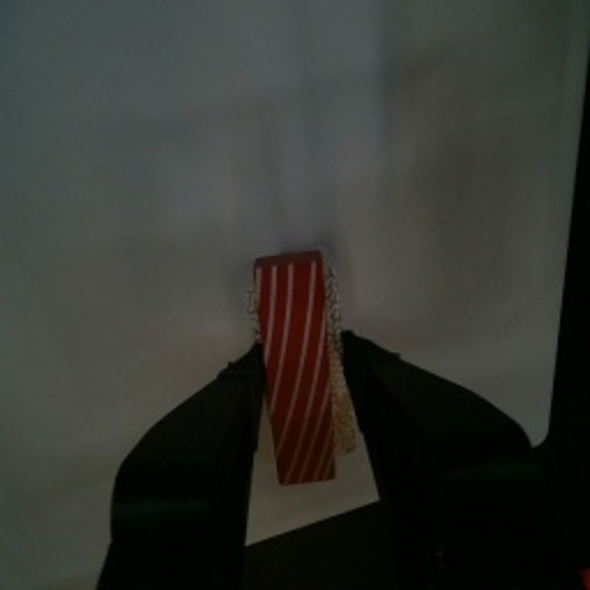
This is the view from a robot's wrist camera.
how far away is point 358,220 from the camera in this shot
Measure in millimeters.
127
